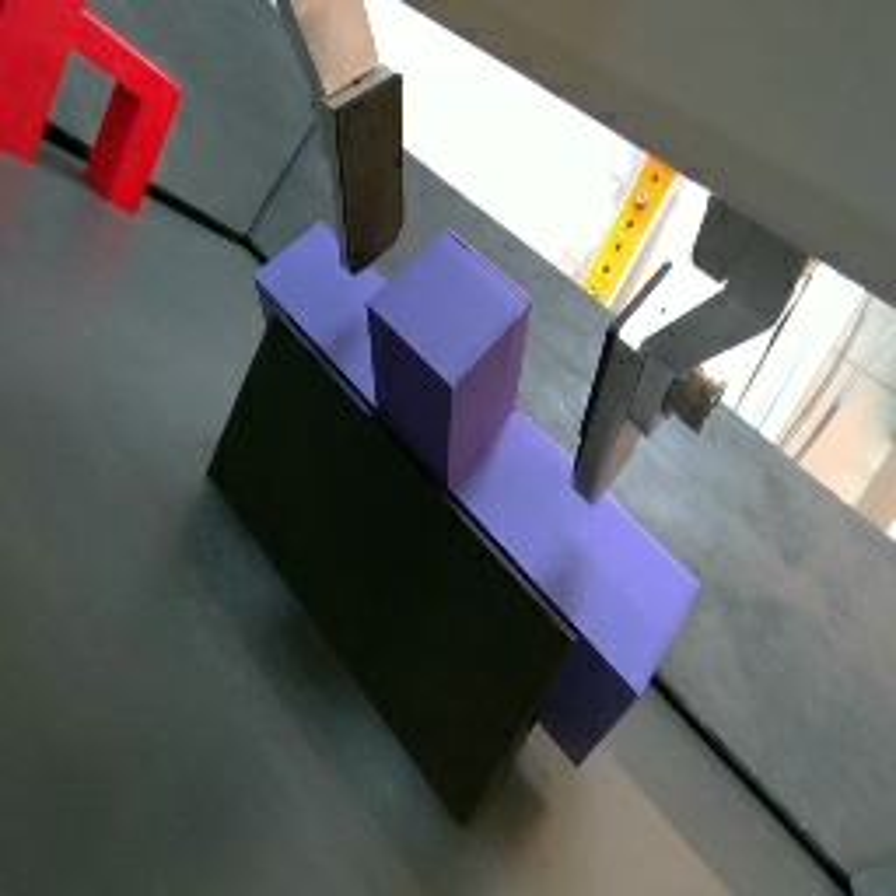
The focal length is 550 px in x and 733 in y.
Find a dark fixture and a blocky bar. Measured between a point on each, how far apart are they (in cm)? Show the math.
Dark fixture: at (355, 561), depth ≈ 16.1 cm
Blocky bar: at (449, 358), depth ≈ 13.0 cm
Offset across the image ≈ 4.9 cm
Depth offset = 16.1 − 13.0 = 3.1 cm
Distance = √(offset across the image² + depth offset²) = √(4.9² + 3.1²) = 5.8 cm
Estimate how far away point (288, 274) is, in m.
0.19
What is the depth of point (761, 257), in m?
0.08
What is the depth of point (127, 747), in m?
0.10
